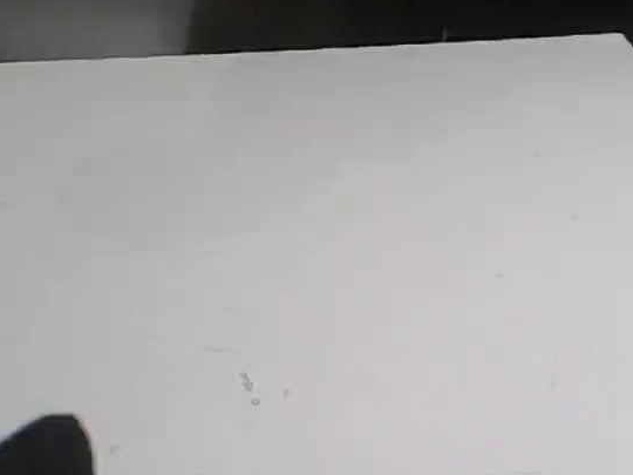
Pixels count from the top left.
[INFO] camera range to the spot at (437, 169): 55 cm
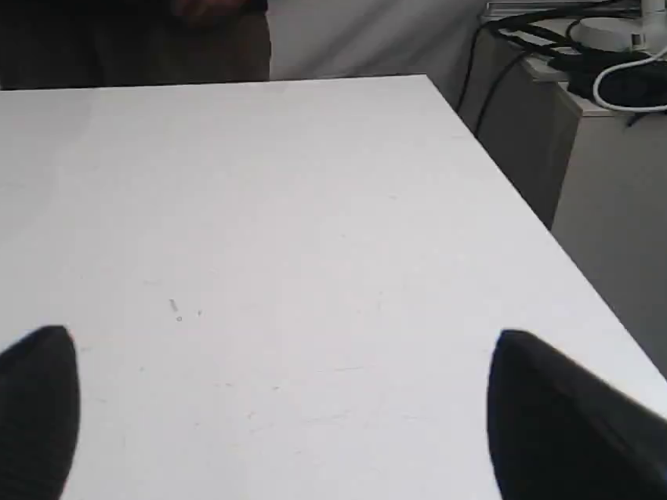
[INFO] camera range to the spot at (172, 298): 41 cm
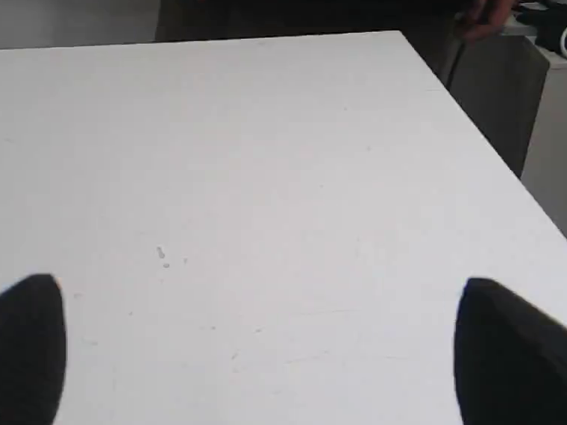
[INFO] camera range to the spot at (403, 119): 55 cm
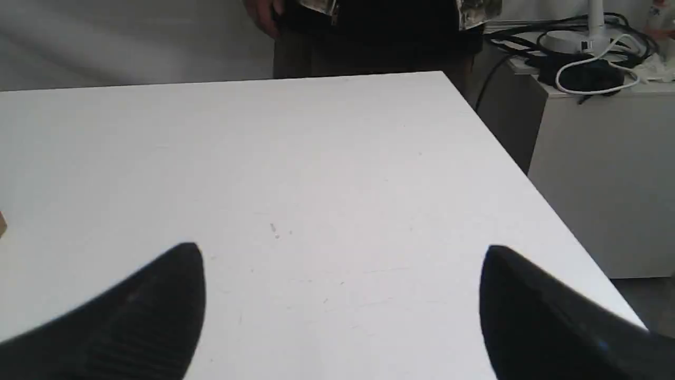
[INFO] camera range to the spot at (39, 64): 80 cm
